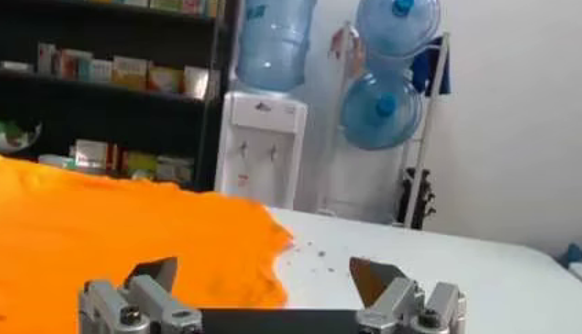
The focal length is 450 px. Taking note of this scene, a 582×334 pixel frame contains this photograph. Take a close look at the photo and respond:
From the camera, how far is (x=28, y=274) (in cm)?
40.6

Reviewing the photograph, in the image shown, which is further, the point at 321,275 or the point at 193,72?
the point at 193,72

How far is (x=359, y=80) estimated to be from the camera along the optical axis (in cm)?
166.5

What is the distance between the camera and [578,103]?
76.56 inches

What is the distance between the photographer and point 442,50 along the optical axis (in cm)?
155.5

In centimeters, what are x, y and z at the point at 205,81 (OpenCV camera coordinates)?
(-32.7, -32.4, 168.3)

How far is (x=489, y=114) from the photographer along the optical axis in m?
1.965

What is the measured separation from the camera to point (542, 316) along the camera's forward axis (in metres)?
0.510

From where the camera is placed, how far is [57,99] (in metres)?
1.947

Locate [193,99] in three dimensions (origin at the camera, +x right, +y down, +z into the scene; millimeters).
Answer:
(-370, -254, 1663)

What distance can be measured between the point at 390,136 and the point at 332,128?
1.127 ft

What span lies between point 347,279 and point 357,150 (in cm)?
153.0

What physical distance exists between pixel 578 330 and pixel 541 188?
67.58 inches

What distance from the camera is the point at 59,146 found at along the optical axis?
78.38 inches

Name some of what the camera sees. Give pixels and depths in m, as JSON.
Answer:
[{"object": "shirt", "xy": [19, 250], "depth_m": 0.443}]

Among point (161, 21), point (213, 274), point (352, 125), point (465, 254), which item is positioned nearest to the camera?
point (213, 274)

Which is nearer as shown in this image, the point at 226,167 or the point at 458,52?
the point at 226,167

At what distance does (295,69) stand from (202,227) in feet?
3.806
